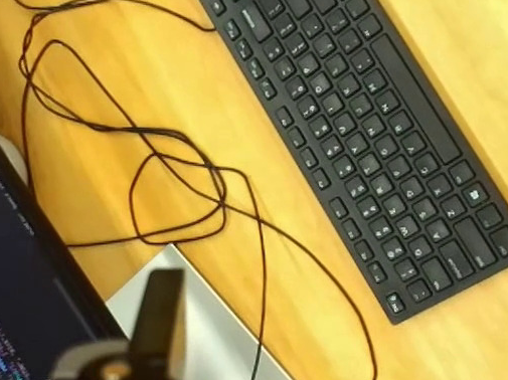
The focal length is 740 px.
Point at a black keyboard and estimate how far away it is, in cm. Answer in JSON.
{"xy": [428, 226], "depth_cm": 58.3}
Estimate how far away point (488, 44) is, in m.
0.56
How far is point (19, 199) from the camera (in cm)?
63.2
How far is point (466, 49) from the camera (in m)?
0.57
